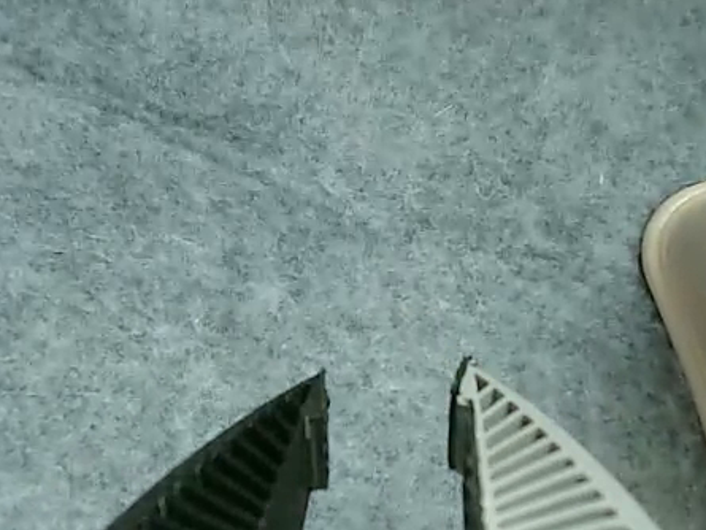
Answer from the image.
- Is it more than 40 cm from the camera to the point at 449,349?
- No
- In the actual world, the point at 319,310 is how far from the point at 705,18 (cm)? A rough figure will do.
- 12 cm
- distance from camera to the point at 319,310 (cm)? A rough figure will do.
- 18 cm
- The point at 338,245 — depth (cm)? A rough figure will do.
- 18 cm
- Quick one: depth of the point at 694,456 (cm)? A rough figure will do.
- 18 cm
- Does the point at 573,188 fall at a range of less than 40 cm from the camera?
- Yes
